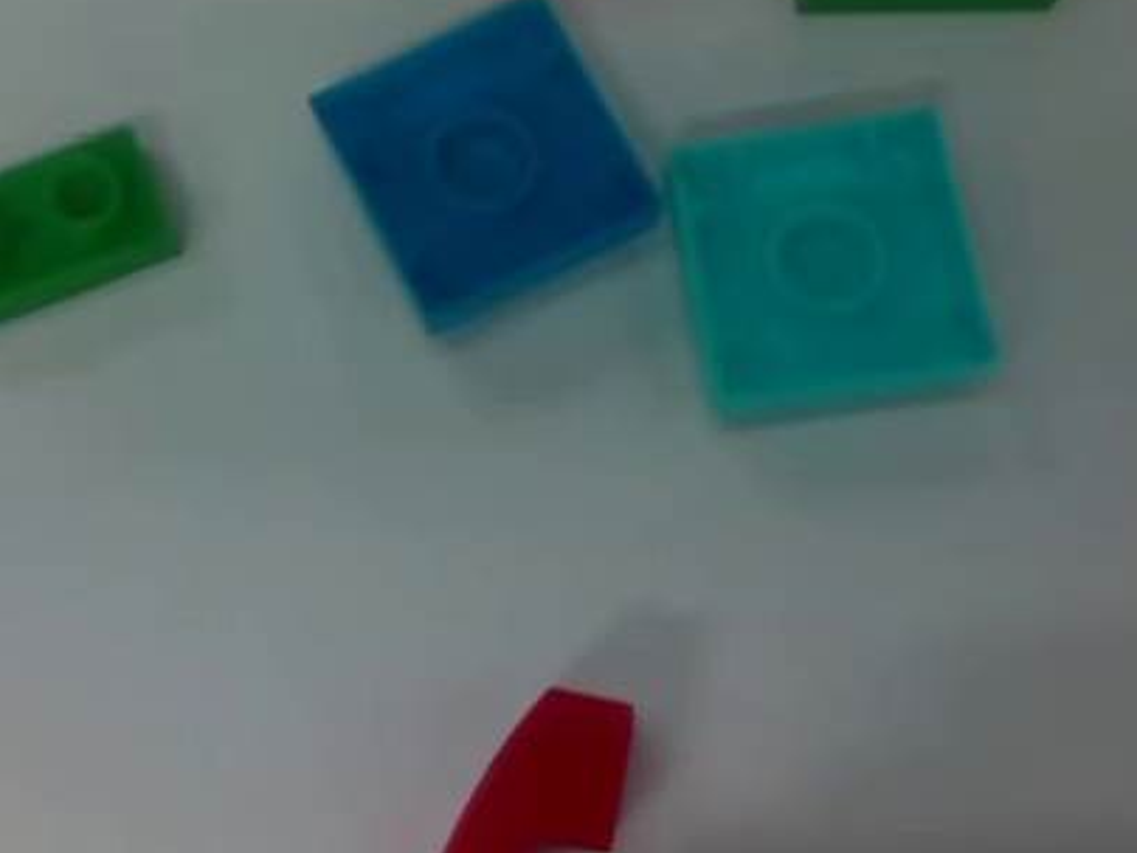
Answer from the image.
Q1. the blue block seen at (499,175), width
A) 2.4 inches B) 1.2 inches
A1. B)

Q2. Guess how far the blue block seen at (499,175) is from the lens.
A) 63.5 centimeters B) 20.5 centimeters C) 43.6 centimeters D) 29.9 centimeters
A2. B)

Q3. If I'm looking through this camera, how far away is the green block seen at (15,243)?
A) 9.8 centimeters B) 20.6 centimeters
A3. B)

